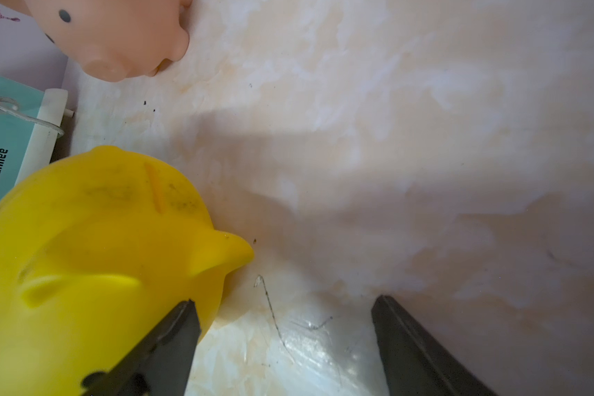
Need to know: does aligning with the glossy peach-tan plastic piggy bank require a leftward move of the jaws? Format: JSON
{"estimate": true}

Teleop check — nudging the hand 200 millimeters forward, would it still be short of the glossy peach-tan plastic piggy bank? Format: JSON
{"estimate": false}

Need the vertical delta between the gripper's pointing axis and the glossy peach-tan plastic piggy bank in end-effector coordinates. Measure in millimeters. Format: JSON Positive means up.
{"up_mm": 108}

